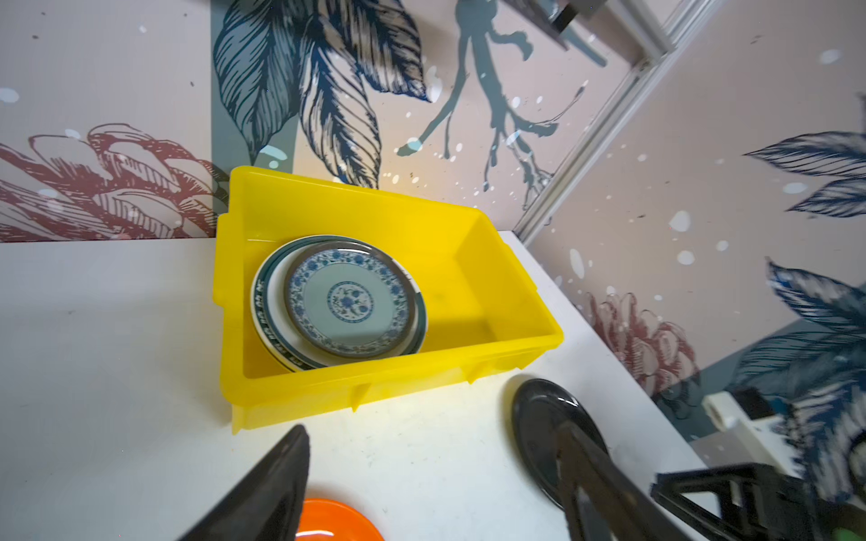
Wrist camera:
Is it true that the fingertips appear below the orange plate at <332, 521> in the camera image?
no
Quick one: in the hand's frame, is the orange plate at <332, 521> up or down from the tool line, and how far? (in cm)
18.3 down
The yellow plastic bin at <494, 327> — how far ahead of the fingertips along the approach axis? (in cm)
31.9
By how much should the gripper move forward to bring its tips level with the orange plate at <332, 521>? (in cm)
6.3
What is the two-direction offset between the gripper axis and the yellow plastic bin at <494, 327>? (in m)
0.099 right, 0.208 down
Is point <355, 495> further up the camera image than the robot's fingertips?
no
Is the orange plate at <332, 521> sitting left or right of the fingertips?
left
